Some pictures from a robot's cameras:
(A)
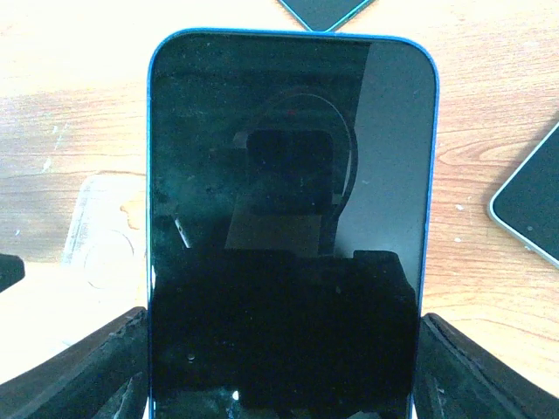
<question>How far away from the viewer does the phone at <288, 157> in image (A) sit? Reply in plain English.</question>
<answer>8.2cm or so.</answer>
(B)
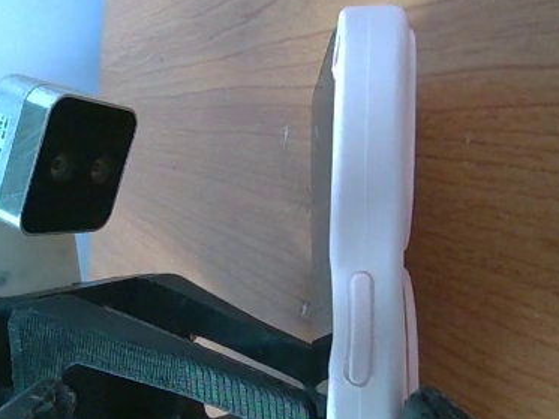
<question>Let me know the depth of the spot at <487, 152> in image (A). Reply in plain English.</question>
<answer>The camera is 24.1cm from the spot at <487, 152> in image (A).</answer>
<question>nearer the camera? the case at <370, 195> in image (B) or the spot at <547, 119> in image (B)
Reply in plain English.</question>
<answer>The case at <370, 195> in image (B) sits closer.</answer>
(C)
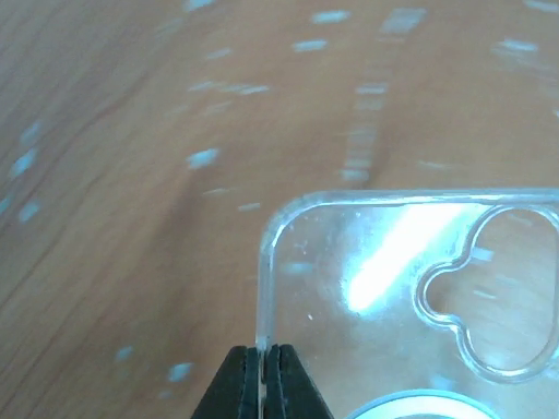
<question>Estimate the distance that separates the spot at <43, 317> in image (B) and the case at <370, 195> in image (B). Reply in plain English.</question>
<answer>Somewhere around 9.3cm.</answer>
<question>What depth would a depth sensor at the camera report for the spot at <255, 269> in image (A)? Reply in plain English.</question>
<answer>Roughly 8.4cm.</answer>
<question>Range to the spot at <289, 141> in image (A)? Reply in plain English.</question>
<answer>8.2cm, roughly.</answer>
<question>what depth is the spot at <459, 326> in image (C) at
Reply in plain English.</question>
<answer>I'd estimate 13.2cm.</answer>
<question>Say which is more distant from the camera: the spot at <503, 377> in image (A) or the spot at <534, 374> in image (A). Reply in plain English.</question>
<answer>The spot at <534, 374> in image (A) sits farther back.</answer>
